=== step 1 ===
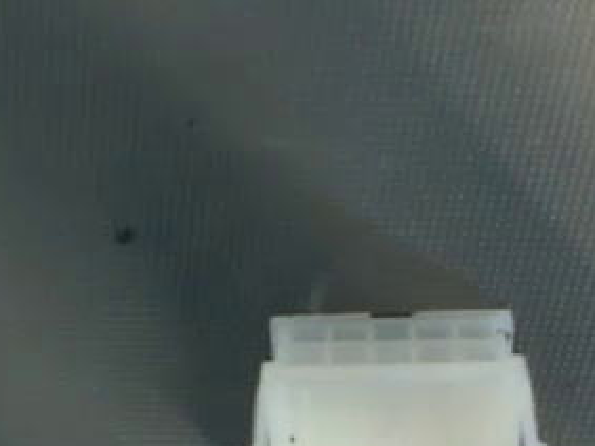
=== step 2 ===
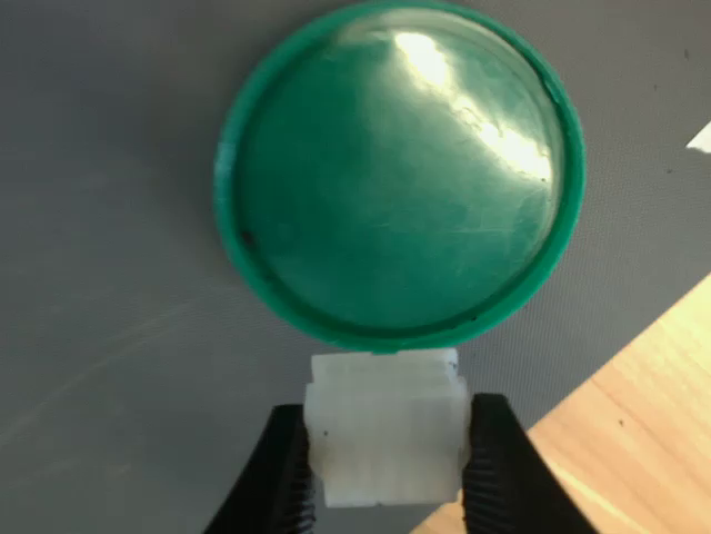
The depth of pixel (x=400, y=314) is 17.3 cm.
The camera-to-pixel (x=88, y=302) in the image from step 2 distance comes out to 16.9 cm.
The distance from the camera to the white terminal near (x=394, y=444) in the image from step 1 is 11.6 cm.
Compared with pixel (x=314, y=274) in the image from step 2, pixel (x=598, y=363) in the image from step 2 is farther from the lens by 2.7 cm.
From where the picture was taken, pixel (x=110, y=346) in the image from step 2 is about 17.4 cm away.
